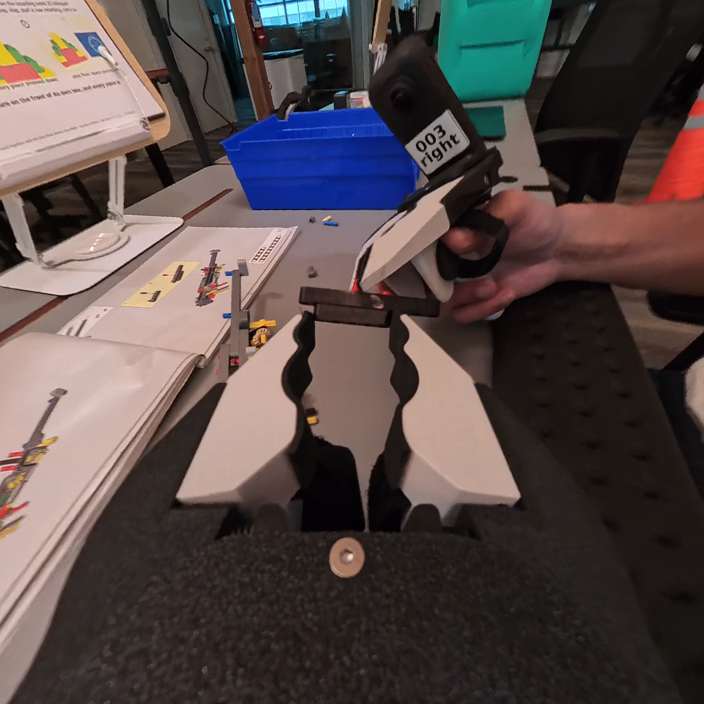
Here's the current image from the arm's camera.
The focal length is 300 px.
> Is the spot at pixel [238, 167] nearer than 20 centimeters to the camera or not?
No.
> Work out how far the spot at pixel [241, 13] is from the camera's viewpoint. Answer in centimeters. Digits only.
310.1
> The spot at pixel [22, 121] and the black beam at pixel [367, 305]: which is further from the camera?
spot at pixel [22, 121]
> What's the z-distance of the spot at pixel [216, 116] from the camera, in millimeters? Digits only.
4524
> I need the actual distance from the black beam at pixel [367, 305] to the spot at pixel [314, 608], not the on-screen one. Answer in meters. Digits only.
0.122
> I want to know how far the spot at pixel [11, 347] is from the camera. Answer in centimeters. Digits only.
27.9
